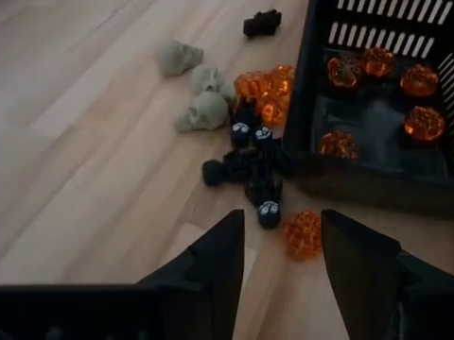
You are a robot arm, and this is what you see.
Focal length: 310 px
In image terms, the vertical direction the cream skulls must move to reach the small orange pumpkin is down.
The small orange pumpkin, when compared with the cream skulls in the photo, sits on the right.
